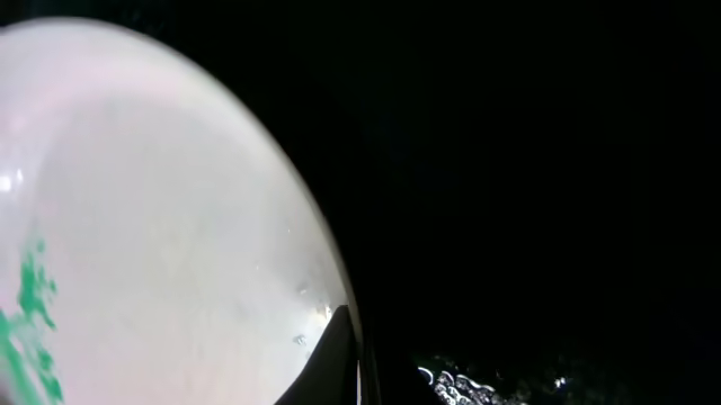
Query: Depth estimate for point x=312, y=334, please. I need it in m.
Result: 0.111 metres.
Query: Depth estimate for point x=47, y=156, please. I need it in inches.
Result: 5.7 inches.
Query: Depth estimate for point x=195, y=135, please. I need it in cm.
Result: 11.9 centimetres.
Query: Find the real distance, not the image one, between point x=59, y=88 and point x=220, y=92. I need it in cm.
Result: 7.3 centimetres.
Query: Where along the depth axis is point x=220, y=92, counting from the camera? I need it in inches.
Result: 4.4 inches.
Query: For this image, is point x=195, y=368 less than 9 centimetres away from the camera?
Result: No.
